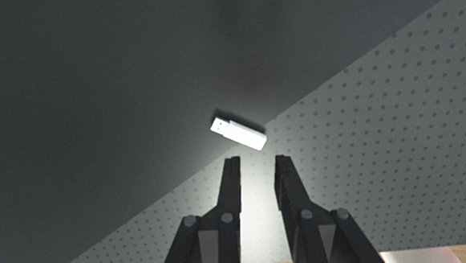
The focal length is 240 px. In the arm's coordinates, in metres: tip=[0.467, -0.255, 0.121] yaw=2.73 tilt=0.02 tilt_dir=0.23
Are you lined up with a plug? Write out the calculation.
Plug: pixel (238, 133)
Going straight down, the gripper lands at: (252, 123)
Gap right in the image ≈ -0.013 m
Gap up in the image ≈ -0.006 m
Image right, in the arm's axes = (cos(yaw), sin(yaw)) = (cos(2.73), sin(2.73)) = (-0.916, 0.400)
Image up, in the arm's axes = (-sin(yaw), cos(yaw)) = (-0.400, -0.916)
Move = gap right × image right + gap up × image up = -0.013 × (-0.916, 0.400) + (-0.006) × (-0.400, -0.916) = (0.014, 0.000) m
Goal = tip + move = (0.467, -0.255) + (0.014, 0.000) = (0.481, -0.255) m
Distance to move = √(0.014² + 0.000²) = 0.014 m
Lined up (within 0.02 m)? 0.014 < 0.02, so yes
